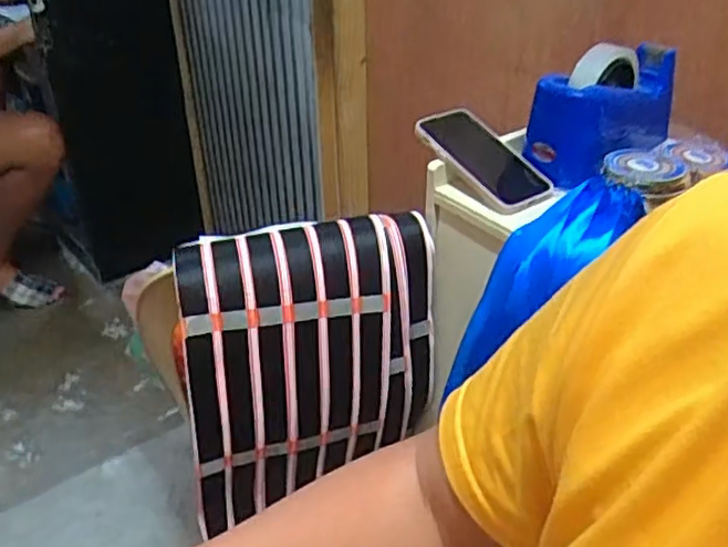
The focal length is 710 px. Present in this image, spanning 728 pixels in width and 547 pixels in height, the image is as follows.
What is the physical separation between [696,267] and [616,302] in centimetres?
3.2

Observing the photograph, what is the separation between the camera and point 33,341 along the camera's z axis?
1838 mm

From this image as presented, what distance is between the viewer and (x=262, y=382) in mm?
725

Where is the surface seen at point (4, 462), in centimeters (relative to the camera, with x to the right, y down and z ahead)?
(-77.8, 40.9, 153.5)

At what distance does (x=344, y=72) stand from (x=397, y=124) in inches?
5.89

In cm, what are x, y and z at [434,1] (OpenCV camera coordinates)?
(12.2, -47.1, 123.0)

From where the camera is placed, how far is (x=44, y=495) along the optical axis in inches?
54.18

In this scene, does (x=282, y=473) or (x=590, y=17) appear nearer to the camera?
(x=282, y=473)

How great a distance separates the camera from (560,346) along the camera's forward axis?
11.78 inches

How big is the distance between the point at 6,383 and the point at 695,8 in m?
1.65

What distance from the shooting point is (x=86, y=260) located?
7.082ft

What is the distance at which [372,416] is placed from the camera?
2.588 ft

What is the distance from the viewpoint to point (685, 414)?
234mm

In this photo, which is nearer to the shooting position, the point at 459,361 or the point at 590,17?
the point at 459,361

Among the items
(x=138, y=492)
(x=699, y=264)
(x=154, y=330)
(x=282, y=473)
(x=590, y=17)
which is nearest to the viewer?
(x=699, y=264)

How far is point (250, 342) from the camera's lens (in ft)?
2.29

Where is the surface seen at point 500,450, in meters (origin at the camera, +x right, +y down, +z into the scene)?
(0.069, 0.088, 0.355)

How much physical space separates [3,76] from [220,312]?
1714 millimetres

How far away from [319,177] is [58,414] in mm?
821

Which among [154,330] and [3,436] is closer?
[154,330]

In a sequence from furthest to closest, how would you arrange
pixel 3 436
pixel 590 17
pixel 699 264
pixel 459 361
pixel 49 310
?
1. pixel 49 310
2. pixel 3 436
3. pixel 590 17
4. pixel 459 361
5. pixel 699 264

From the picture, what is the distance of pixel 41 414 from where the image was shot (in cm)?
165.1

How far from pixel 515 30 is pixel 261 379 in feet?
2.46
